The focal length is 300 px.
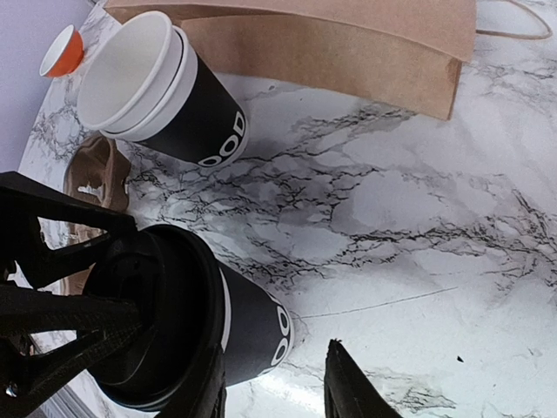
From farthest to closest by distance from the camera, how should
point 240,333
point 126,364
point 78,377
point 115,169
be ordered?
point 78,377 > point 115,169 > point 240,333 > point 126,364

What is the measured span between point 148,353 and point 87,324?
2.5 centimetres

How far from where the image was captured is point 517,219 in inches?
6.29

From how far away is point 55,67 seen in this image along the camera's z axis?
418 mm

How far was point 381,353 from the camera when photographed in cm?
18.0

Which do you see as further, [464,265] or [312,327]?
[312,327]

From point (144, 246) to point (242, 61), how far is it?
0.698 feet

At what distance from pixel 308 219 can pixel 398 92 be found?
0.119 metres

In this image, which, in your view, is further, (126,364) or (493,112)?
(493,112)

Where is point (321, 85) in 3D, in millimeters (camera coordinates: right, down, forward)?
(42, -101, 236)

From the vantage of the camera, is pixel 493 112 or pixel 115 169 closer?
pixel 493 112

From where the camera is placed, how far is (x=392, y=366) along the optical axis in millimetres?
175

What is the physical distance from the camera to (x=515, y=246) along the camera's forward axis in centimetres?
15.7

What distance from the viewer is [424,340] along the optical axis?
6.71 inches

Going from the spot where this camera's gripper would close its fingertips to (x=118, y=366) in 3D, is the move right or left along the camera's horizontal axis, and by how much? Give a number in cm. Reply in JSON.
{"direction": "left", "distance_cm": 6.3}

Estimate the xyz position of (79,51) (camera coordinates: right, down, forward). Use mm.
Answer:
(-373, -301, 449)

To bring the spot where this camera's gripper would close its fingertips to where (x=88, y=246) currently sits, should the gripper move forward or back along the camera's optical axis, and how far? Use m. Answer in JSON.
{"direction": "forward", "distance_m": 0.042}

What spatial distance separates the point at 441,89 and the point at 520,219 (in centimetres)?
10.8

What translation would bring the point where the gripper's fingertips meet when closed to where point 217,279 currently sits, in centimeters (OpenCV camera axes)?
(-2.2, -2.3, 2.1)

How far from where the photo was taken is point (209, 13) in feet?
0.697

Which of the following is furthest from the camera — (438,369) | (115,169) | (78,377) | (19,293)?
(78,377)

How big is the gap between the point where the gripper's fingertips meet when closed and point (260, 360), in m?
0.065

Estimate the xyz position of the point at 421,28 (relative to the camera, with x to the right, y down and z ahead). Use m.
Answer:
(0.082, -0.097, 0.130)

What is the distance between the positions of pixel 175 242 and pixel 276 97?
0.180 metres

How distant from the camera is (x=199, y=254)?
119mm

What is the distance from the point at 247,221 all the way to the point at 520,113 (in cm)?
23.8

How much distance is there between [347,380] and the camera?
69mm
